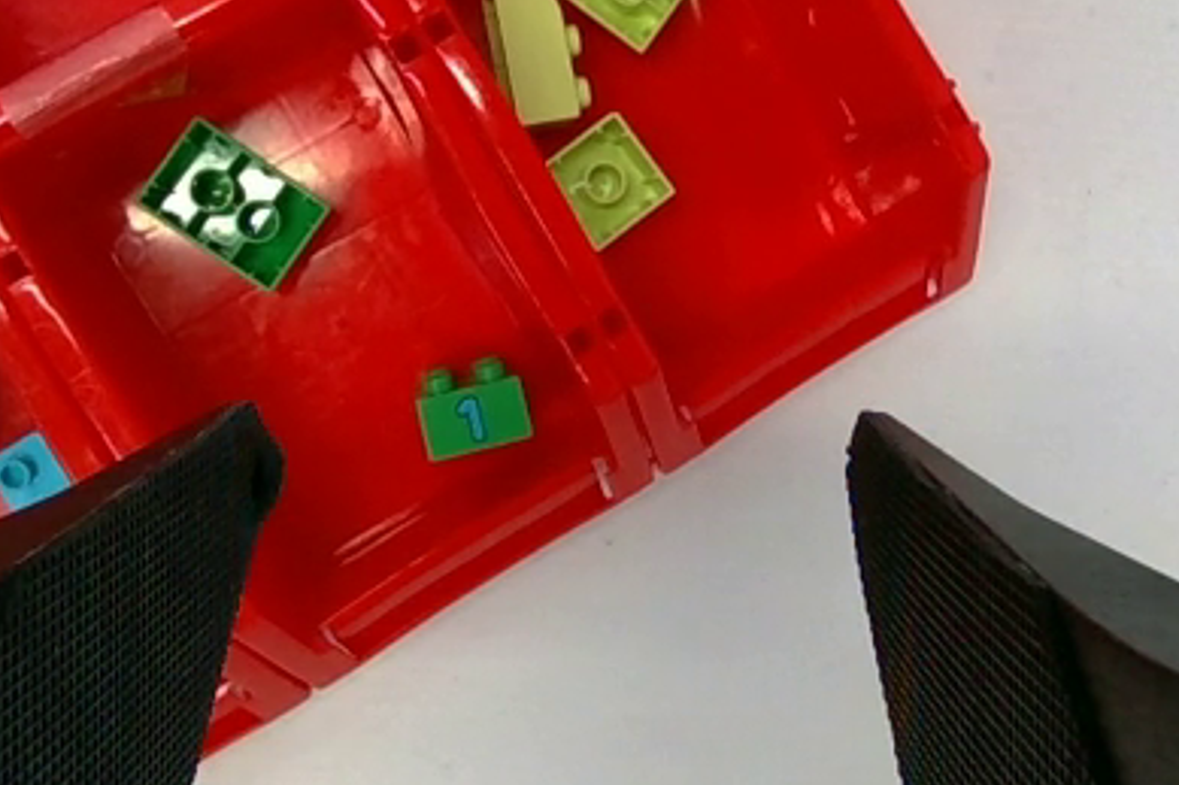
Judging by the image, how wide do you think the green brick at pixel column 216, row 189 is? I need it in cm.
3.1 cm
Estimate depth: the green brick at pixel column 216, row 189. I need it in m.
0.349 m
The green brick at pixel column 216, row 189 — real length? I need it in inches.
1.8 in
